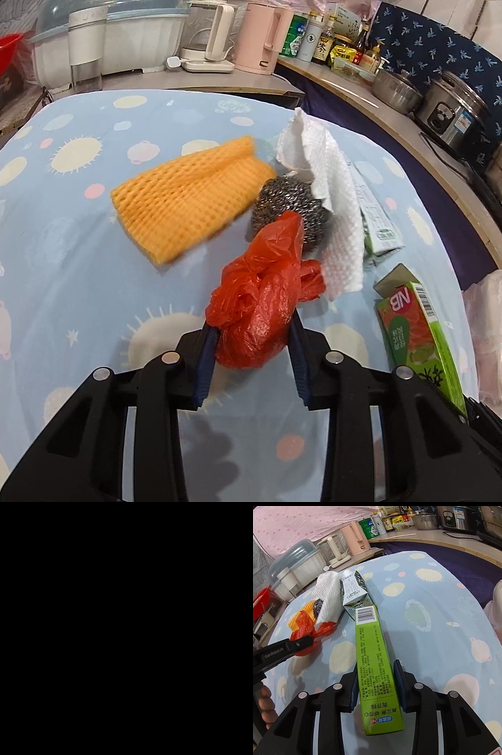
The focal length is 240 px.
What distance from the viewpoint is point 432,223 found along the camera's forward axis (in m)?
0.303

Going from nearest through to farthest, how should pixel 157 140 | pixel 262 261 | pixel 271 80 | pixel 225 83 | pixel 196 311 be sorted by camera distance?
pixel 262 261 < pixel 196 311 < pixel 157 140 < pixel 225 83 < pixel 271 80

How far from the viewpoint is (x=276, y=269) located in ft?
0.359

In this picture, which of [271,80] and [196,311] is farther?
[271,80]

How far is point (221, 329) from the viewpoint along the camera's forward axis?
0.101 m

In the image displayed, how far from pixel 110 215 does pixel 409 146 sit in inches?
21.56

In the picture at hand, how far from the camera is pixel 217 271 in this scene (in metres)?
0.162

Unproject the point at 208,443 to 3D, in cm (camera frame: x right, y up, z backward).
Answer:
(-2.4, -10.9, -10.1)

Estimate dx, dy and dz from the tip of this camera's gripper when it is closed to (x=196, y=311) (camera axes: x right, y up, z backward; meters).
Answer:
(-0.034, -0.003, -0.013)

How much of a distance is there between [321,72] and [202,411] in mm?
863

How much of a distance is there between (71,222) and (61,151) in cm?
12.1

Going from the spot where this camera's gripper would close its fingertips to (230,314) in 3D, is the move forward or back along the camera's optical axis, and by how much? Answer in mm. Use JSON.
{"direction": "back", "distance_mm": 33}

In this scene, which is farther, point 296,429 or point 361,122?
point 361,122

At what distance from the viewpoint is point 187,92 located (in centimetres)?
31.0

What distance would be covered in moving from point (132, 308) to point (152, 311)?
1.3 centimetres

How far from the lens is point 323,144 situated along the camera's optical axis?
0.154 metres

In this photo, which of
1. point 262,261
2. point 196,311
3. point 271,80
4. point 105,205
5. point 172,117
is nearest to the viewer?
point 262,261

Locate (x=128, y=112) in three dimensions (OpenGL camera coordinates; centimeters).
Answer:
(-16.5, 18.7, -25.0)

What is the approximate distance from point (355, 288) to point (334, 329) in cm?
4.3

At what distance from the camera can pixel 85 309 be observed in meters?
0.122

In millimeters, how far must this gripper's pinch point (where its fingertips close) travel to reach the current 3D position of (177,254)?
68

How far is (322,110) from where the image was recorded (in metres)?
0.619

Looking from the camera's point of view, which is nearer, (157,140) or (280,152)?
(280,152)

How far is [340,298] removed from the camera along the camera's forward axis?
176 millimetres

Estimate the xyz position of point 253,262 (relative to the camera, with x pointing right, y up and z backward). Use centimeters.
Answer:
(0.1, -0.6, -11.2)

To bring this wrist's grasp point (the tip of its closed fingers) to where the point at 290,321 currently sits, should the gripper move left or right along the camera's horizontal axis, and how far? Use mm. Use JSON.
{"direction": "right", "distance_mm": 18}

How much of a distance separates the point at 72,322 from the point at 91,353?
0.078 feet
